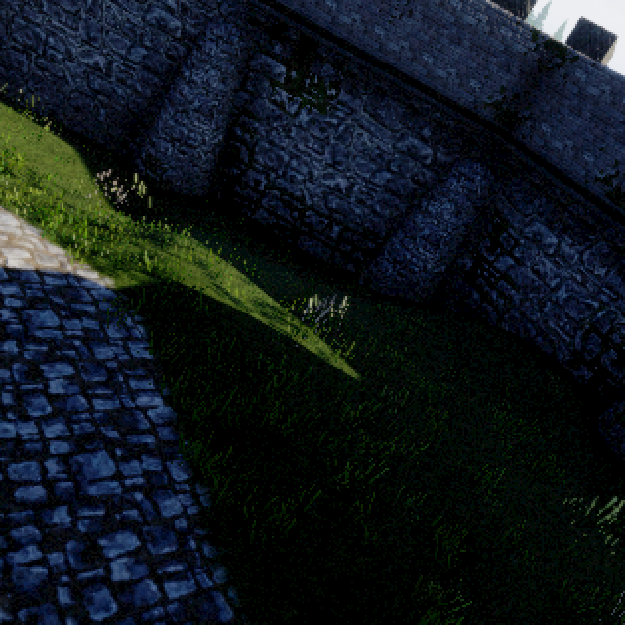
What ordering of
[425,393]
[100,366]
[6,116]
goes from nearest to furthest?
[100,366]
[425,393]
[6,116]

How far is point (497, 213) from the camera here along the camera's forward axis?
18.6 meters

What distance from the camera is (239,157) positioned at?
2048 cm

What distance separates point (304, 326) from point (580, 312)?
8054mm

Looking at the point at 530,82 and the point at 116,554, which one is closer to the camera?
the point at 116,554

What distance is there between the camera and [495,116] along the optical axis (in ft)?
58.4

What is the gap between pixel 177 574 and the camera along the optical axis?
7.02 meters

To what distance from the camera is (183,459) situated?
8.33 metres

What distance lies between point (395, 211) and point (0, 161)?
11.2 m

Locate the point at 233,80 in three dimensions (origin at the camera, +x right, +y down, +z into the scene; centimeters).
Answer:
(-233, -691, 1901)

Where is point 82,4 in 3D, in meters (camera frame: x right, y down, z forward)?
(-6.90, -9.27, 19.44)

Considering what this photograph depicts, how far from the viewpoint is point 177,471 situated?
26.9 feet

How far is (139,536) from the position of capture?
7.20 metres

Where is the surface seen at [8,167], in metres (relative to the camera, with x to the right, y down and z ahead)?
(-6.96, -3.34, 14.87)

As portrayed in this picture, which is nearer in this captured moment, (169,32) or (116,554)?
(116,554)

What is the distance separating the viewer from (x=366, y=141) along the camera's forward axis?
19.4 metres

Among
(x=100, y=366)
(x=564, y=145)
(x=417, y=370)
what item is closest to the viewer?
(x=100, y=366)

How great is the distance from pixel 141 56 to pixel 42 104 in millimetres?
3971

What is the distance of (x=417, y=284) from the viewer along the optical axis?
1912 cm

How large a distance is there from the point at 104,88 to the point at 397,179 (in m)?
9.75

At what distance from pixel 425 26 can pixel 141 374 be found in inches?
510

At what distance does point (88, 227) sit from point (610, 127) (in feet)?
41.0

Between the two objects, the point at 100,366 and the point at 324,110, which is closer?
the point at 100,366
